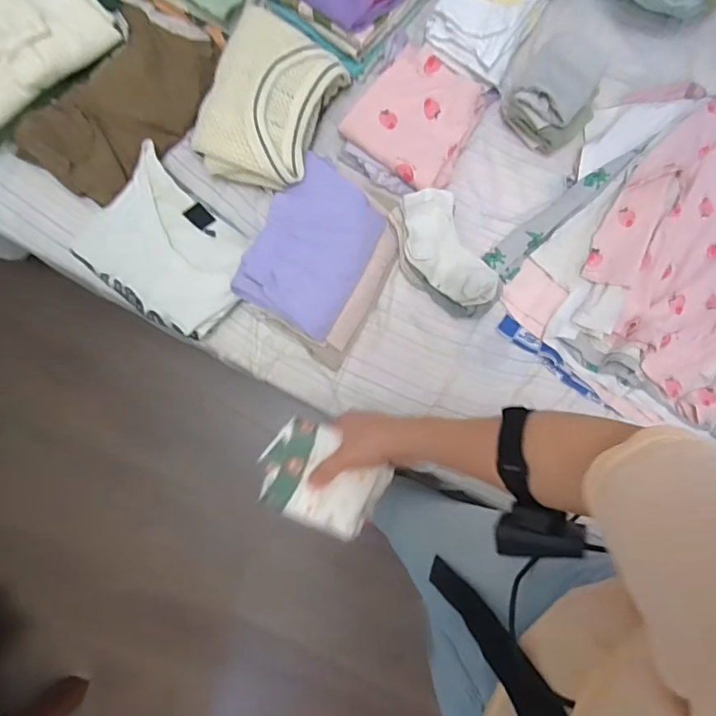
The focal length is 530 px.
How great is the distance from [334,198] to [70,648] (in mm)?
1202

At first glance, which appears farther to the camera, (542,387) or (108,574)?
(108,574)

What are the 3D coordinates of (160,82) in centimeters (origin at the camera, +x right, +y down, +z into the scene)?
(-25.9, -37.0, 74.8)

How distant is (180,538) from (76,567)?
223 millimetres

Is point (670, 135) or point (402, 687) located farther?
point (402, 687)

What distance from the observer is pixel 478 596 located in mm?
533

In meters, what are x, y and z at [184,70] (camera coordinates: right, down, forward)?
(-0.230, -0.390, 0.754)

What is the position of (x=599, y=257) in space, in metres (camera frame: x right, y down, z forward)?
(0.350, -0.146, 0.736)

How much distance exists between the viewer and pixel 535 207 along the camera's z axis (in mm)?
773

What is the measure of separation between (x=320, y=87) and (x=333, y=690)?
1293 mm

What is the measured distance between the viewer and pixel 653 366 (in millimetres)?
722

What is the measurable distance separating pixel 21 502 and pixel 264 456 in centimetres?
105.3

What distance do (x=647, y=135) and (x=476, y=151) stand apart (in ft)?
0.81

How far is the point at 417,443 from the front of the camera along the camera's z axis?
534 mm

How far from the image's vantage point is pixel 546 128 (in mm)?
720

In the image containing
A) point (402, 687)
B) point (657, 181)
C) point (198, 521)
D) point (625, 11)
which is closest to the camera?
point (657, 181)

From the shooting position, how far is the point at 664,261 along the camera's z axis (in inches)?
29.26

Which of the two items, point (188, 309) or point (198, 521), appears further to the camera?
point (198, 521)

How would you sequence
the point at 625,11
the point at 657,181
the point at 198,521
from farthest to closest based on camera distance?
the point at 198,521
the point at 625,11
the point at 657,181

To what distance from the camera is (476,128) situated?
0.78 metres

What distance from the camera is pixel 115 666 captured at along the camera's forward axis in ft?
4.25

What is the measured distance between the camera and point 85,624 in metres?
1.29
